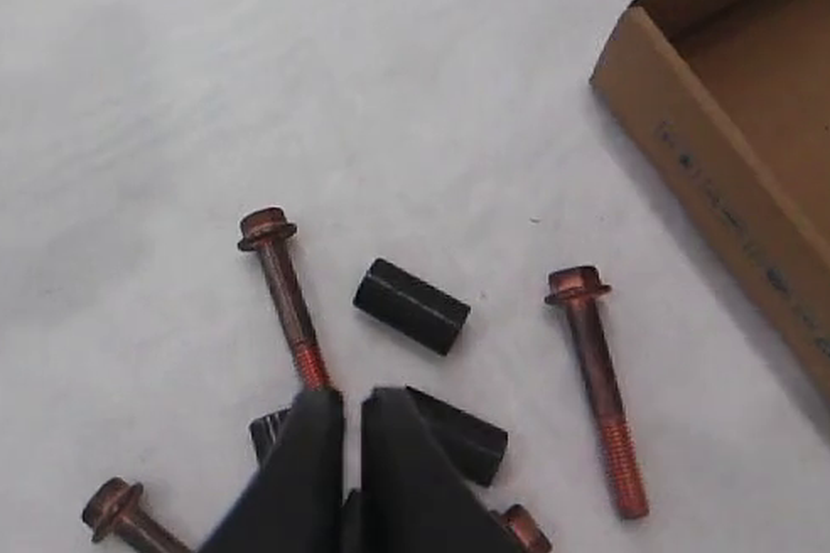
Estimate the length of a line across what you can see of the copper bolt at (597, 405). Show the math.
True span ≈ 7.1 cm
Endpoints: (573, 268), (614, 502)
Span in the image = √((614 - 573)² + (502 - 268)²) = 238 px
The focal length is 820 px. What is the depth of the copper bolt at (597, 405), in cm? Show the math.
Depth = focal length × true span / span in the image = 820 × 7.1 / 238 = 24.5 cm
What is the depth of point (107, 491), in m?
0.246
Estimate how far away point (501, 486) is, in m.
0.253
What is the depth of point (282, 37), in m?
0.304
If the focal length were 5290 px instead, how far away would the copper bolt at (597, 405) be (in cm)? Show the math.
Depth = focal length × true span / span in the image = 5290 × 7.1 / 238 = 157.8 cm
